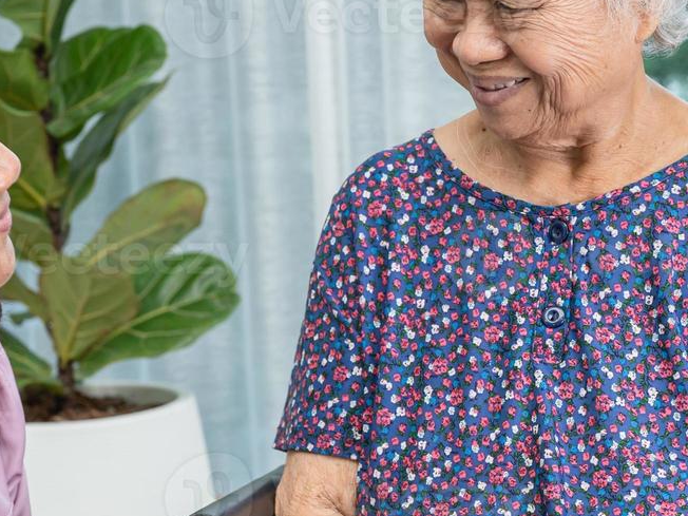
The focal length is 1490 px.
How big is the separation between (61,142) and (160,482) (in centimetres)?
55

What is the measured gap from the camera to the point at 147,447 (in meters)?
2.23

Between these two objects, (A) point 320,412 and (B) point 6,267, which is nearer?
(B) point 6,267

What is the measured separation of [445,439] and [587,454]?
0.14 meters

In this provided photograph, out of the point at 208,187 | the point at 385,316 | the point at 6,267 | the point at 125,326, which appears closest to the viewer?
the point at 6,267

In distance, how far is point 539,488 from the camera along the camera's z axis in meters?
1.48

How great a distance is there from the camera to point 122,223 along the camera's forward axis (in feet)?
7.45

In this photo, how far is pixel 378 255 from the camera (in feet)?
5.27

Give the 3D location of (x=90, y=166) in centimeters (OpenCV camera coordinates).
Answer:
(-40, -14, 233)

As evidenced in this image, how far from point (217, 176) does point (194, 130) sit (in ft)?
0.31

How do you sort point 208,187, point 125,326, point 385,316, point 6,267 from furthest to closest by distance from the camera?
1. point 208,187
2. point 125,326
3. point 385,316
4. point 6,267

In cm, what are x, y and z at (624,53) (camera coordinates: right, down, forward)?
(28, -20, 150)

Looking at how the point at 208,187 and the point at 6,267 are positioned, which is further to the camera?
the point at 208,187

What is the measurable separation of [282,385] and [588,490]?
1311mm

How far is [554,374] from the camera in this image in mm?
1504

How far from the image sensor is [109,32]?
7.45 ft

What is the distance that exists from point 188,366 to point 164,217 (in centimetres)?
55

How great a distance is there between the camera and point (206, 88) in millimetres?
2698

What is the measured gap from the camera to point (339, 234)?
163 cm

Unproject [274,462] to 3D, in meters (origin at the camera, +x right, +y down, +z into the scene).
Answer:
(-0.13, 0.39, 2.79)

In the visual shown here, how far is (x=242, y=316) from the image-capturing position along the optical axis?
8.94 feet

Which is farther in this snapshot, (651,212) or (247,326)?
(247,326)

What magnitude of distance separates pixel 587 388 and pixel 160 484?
0.93m
